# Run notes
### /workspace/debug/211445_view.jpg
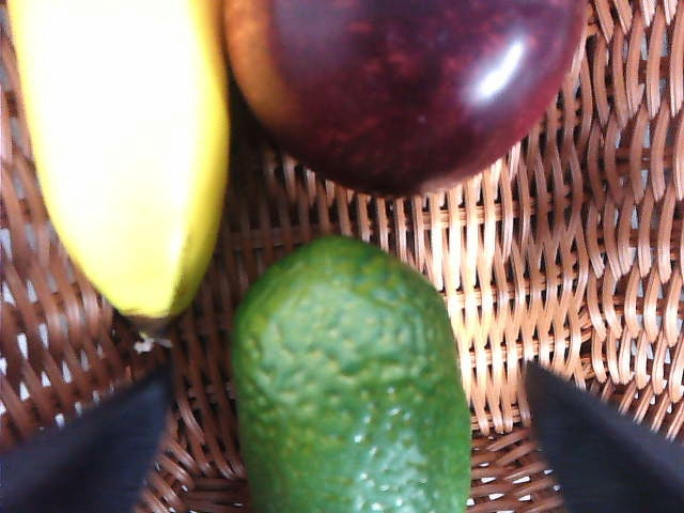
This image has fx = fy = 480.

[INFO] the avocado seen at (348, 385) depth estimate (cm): 9
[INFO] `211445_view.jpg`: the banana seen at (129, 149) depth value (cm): 10
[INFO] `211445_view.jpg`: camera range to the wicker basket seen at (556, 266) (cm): 15
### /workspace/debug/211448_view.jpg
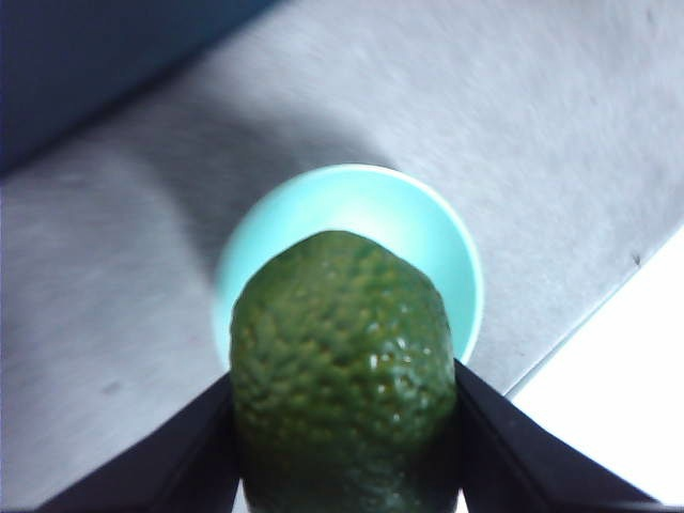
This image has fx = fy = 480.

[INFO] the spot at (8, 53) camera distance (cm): 23
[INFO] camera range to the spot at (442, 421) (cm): 9
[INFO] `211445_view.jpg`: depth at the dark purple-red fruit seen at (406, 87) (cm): 8
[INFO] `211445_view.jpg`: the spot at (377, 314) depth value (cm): 9
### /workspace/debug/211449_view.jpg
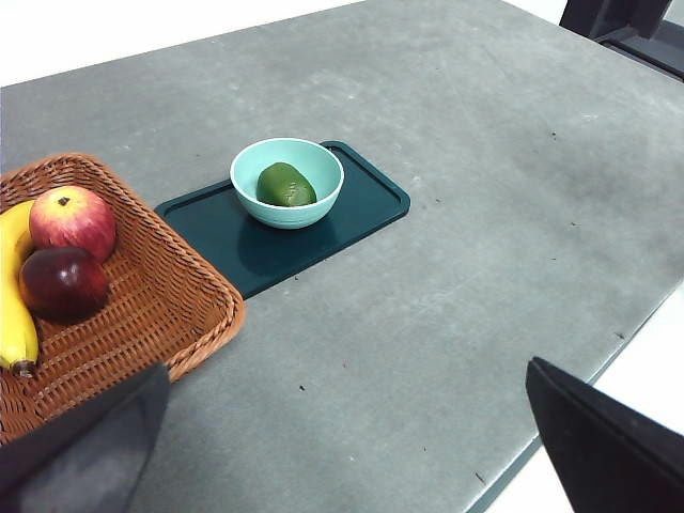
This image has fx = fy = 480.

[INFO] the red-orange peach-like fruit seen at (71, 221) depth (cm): 43
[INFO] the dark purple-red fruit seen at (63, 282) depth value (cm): 39
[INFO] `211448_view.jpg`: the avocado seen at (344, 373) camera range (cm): 8
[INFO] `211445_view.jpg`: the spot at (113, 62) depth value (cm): 9
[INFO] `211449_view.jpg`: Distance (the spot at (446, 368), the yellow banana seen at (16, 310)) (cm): 37
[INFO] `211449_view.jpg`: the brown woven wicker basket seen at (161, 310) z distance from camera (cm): 45
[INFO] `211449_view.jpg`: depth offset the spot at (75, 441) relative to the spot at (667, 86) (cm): -78
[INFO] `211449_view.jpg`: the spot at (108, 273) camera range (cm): 47
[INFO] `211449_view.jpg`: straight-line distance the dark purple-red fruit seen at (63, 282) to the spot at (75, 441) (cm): 36
